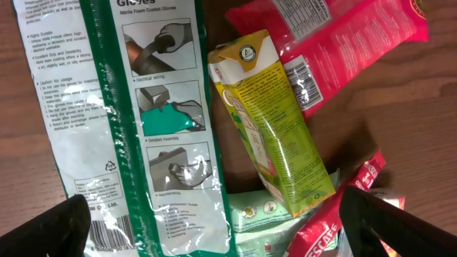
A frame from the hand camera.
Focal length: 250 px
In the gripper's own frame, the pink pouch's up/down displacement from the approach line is six centimetres up.
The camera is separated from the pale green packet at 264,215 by twenty-two centimetres.
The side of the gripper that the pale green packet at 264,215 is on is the right.
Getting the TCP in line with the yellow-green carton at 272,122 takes four centimetres right and zero centimetres up.
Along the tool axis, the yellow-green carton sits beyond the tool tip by eight centimetres.
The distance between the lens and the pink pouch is nineteen centimetres.
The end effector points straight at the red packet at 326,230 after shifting ten centimetres right and eleven centimetres down.
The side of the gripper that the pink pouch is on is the right.
